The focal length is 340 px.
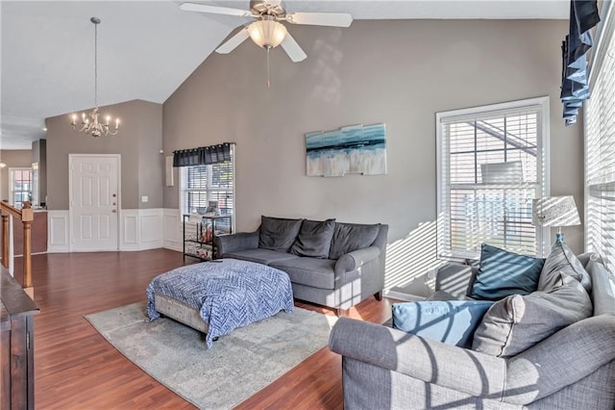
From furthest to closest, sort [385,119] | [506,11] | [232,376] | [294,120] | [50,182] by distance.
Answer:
[50,182] > [294,120] > [385,119] > [506,11] > [232,376]

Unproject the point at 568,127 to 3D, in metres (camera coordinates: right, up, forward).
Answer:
(2.29, 0.68, 3.01)

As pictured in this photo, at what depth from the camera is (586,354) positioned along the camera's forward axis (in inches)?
47.2

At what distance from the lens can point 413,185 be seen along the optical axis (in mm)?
3934

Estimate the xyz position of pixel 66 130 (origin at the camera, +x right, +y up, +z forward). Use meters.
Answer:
(-4.97, 1.54, 7.07)

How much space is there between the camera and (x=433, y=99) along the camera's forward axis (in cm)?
378

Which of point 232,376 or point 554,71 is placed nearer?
point 232,376

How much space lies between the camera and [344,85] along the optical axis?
4461 mm

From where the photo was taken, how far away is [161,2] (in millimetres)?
4750

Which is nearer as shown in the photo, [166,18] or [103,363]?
[103,363]

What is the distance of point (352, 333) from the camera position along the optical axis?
1599mm

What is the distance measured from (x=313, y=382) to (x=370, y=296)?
1.91 m

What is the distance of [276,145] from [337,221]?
5.30ft

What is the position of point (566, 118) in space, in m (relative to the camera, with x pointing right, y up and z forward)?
(1.97, 0.65, 2.60)

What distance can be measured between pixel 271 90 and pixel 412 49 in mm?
2257

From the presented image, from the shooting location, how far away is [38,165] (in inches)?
357

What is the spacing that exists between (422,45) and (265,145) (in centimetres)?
267

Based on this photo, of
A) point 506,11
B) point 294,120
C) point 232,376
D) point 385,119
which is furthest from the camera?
point 294,120

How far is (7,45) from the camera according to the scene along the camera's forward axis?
4918mm

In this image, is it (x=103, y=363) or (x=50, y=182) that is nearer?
(x=103, y=363)

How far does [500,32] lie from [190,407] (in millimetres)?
4074

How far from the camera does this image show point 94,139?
283 inches

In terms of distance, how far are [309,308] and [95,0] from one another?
15.8ft
